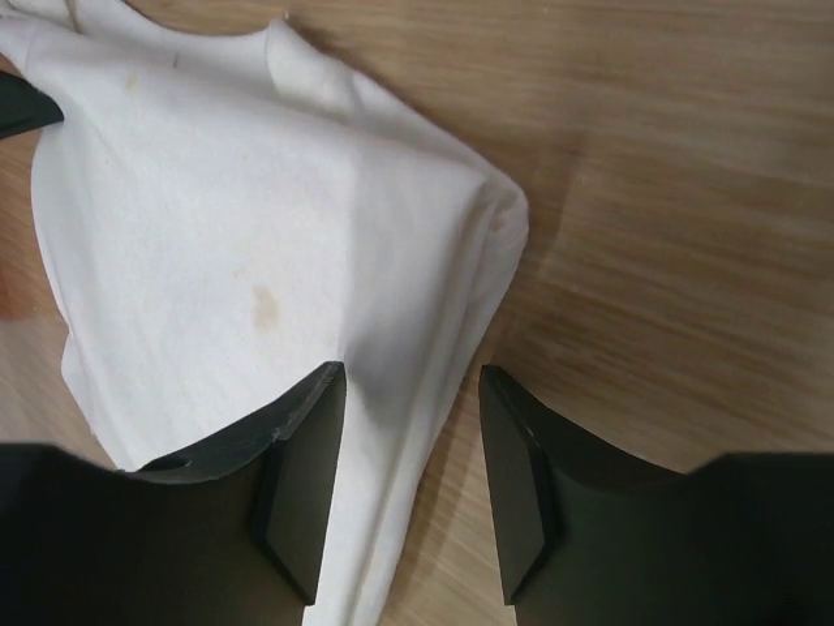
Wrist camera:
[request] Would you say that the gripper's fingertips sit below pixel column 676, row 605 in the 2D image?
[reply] No.
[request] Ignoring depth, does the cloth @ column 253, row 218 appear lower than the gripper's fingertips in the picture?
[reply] No.
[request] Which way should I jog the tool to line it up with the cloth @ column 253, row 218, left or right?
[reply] Left!
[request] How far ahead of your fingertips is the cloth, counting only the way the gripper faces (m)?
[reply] Around 0.055 metres forward.
